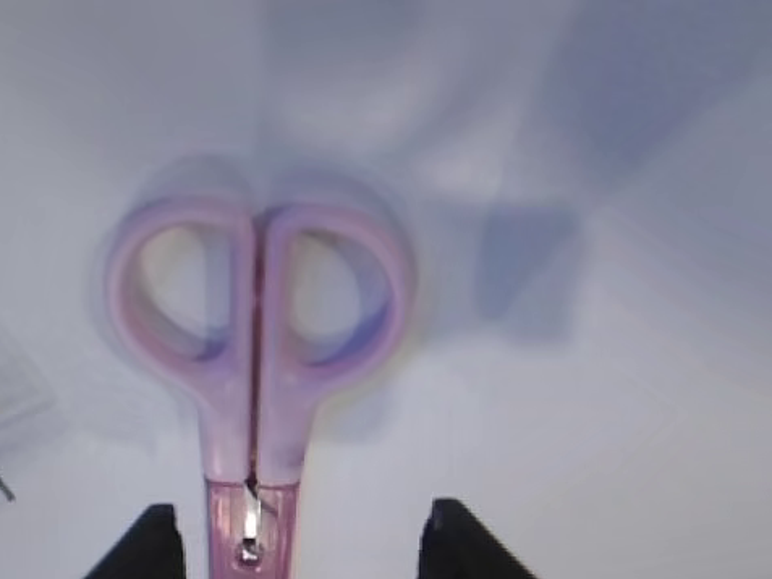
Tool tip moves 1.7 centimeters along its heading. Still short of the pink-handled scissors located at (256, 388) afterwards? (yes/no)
Yes
